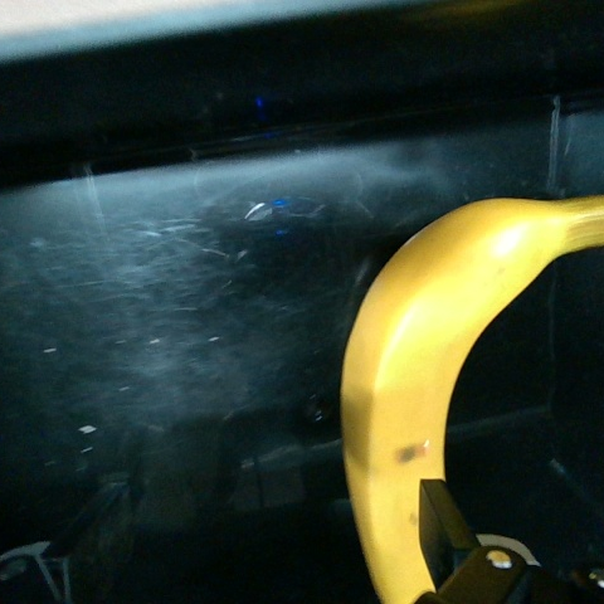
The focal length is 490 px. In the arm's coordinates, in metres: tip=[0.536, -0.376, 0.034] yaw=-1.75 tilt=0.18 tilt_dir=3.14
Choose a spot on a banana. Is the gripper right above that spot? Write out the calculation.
Banana: at (443, 288)
Going straight down, the gripper lands at: (280, 427)
Error right in the image ~ 0.056 m
Error up in the image ~ 0.066 m
Image right, in the arm's axes = (cos(yaw), sin(yaw)) = (cos(-1.75), sin(-1.75)) = (-0.178, -0.984)
Image up, in the arm's axes = (-sin(yaw), cos(yaw)) = (0.984, -0.178)
Move = error right * image right + error up * image up = 0.056 * (-0.178, -0.984) + 0.066 * (0.984, -0.178) = (0.055, -0.067) m
Goal = tip + move = (0.536, -0.376) + (0.055, -0.067) = (0.591, -0.443) m
Length of the move = sqrt(0.055**2 + (-0.067)**2) = 0.087 m
Lined up (within 0.02 m)? 0.087 >= 0.02, so no
